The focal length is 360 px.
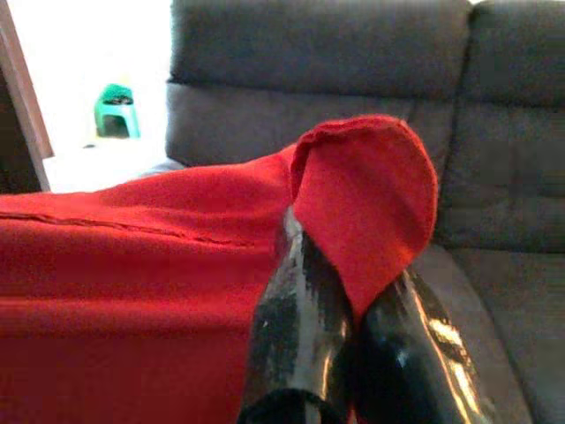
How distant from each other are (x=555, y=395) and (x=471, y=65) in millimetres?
623

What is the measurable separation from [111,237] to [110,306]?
1.8 centimetres

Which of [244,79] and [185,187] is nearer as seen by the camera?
[185,187]

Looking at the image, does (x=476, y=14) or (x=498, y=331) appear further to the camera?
(x=476, y=14)

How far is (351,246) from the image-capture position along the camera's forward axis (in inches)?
2.42

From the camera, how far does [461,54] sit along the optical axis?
744 millimetres

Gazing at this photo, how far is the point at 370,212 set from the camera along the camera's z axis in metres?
0.062

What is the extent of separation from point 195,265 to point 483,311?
2.135ft

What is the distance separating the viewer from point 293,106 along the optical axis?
0.791 m

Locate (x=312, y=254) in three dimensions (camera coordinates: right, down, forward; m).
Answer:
(0.006, 0.009, 0.063)

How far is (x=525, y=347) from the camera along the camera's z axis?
0.536m

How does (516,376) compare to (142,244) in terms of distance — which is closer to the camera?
(142,244)

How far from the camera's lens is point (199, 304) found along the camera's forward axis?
91mm

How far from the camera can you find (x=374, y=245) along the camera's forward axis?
6.1 centimetres

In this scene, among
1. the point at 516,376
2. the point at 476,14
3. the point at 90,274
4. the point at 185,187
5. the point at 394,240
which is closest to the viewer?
the point at 394,240

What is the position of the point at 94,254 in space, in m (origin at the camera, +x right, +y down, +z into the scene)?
(-0.048, 0.013, 0.091)

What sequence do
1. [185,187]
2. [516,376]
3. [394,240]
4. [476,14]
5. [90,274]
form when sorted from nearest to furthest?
[394,240] → [90,274] → [185,187] → [516,376] → [476,14]

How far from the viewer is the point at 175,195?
0.369 feet

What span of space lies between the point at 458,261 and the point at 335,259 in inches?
31.68

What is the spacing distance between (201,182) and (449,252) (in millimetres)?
806

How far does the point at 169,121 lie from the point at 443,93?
62.9cm

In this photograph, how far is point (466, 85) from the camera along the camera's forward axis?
0.770 metres

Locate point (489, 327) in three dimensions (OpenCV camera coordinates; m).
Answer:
(0.344, 0.200, 0.573)
